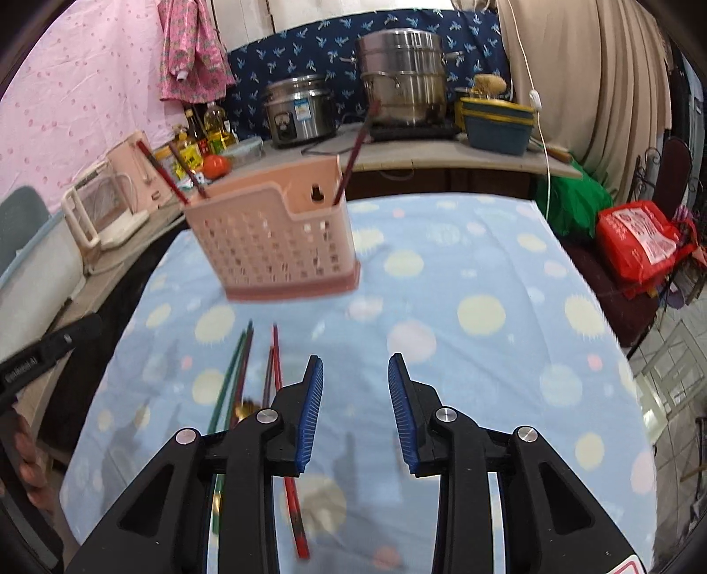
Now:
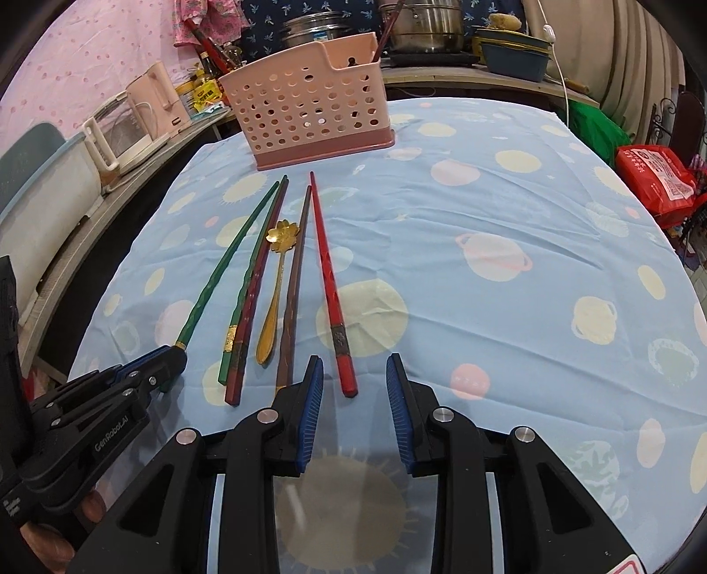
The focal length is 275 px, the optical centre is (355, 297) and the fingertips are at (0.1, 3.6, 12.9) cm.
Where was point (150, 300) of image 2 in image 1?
[141, 437]
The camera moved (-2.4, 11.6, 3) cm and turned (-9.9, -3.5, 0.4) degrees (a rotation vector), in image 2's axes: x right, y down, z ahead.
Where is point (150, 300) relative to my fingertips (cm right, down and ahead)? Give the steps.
Same point in image 1: (141, 437)
Lens distortion: too large to triangulate
Depth by eye ≈ 21.4 cm
Right of the camera ≈ -20.1 cm
Down from the camera ≈ 0.4 cm
From the fingertips = (right, down, depth) − fingertips = (-20.1, 0.4, 21.4) − (0.1, 3.6, 12.9) = (-20.2, -3.2, 8.5) cm
Between the fingers? no
